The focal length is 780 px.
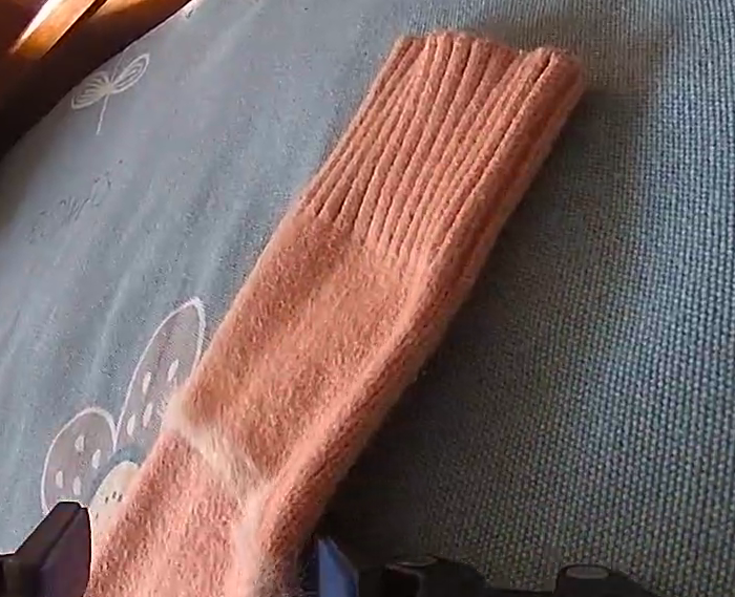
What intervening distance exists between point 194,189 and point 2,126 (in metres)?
0.466

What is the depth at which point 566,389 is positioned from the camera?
0.126 meters

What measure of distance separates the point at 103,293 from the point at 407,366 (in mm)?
188

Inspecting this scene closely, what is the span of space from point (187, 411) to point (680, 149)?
0.113 meters

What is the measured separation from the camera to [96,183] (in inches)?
14.33

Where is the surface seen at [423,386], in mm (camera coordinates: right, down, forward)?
(10, 15, 137)

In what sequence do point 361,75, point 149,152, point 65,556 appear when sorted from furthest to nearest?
point 149,152 > point 361,75 > point 65,556

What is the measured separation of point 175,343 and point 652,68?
145mm

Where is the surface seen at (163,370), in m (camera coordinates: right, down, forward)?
(-0.057, 0.020, 0.214)

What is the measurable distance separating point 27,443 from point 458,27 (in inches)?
8.43

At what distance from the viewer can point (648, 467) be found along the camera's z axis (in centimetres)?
10.8

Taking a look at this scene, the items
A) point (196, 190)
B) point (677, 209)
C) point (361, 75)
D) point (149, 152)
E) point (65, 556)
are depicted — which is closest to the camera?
point (65, 556)

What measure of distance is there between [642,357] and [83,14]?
0.462 m

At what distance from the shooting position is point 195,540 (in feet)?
0.487

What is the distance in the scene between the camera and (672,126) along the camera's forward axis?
0.428 feet

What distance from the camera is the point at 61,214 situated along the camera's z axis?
15.23 inches

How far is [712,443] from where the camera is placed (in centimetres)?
10.3

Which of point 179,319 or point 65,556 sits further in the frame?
point 179,319

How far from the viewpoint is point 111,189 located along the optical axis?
337 millimetres

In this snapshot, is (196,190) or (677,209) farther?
(196,190)

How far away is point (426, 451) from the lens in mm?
135

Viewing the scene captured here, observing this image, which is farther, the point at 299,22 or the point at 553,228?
the point at 299,22

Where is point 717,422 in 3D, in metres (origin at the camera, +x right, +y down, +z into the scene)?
(0.051, 0.017, 0.103)
